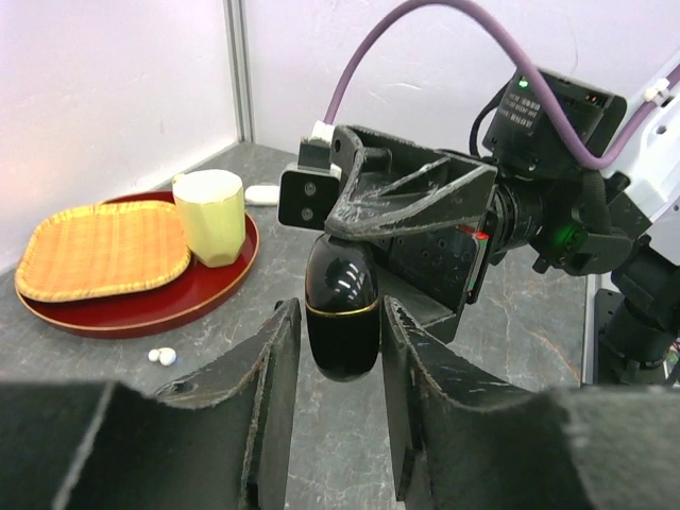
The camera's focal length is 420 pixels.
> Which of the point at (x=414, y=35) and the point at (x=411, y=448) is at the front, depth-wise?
The point at (x=411, y=448) is in front.
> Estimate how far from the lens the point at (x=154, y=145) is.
I'd estimate 747 millimetres.
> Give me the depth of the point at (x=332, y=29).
It's about 747 millimetres away.
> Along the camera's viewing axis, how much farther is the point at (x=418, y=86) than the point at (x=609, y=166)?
Just about 456 millimetres.
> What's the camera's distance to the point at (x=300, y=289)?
548 millimetres.
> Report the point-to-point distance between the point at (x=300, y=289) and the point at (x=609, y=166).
Somewhere around 375 millimetres.
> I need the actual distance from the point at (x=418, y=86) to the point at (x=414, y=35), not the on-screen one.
81 millimetres or so.
